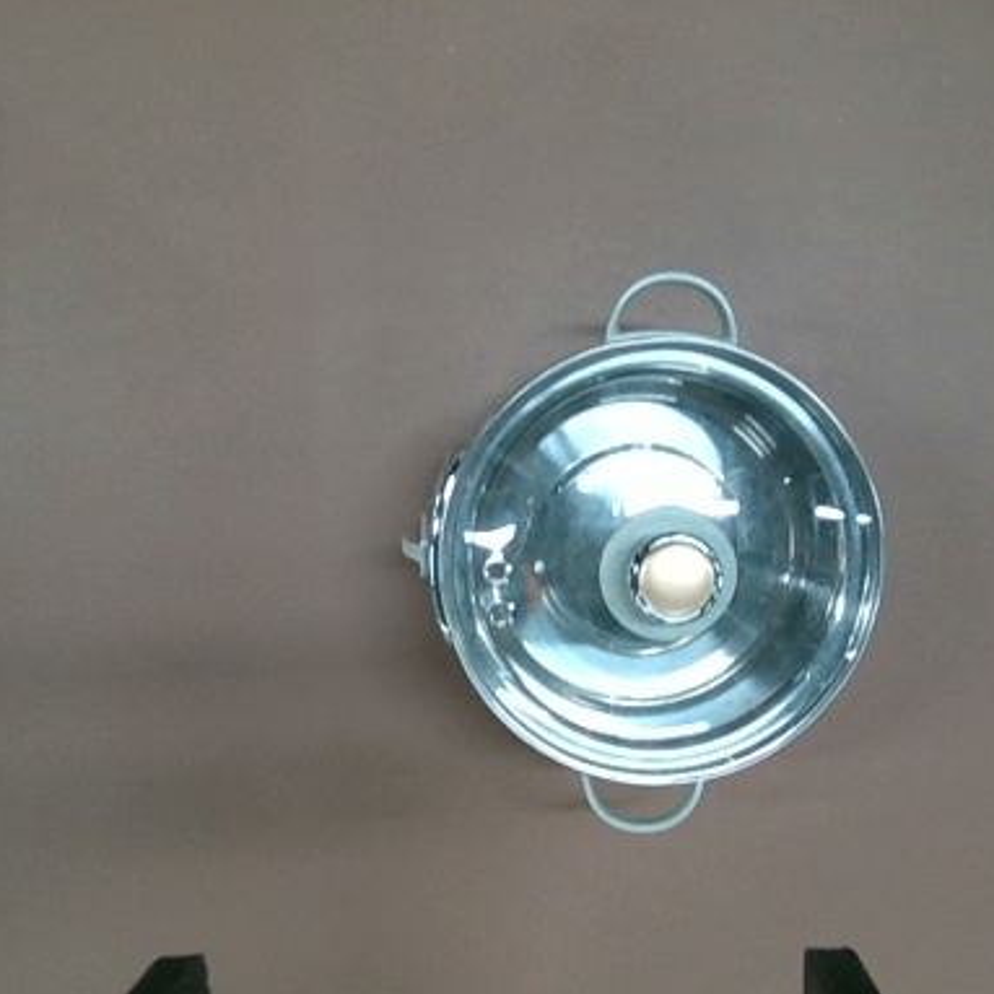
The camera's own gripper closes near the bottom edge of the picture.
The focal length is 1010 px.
**Would you say the pot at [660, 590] is less than 70cm from the gripper's fingertips?
a. Yes
b. No**
a. Yes

